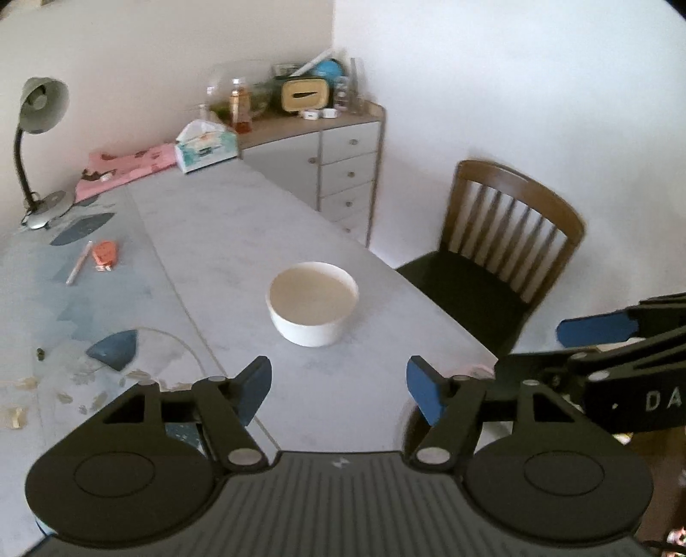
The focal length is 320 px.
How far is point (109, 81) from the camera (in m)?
0.678
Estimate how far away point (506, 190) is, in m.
0.873
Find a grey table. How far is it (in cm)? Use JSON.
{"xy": [240, 223], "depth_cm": 60.6}
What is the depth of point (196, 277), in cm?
49.4
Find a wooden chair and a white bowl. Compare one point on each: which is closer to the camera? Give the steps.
Wooden chair: at (506, 249), depth ≈ 98.4 cm
White bowl: at (313, 302), depth ≈ 44.7 cm
Depths: 44.7 < 98.4
Closer to the camera: white bowl
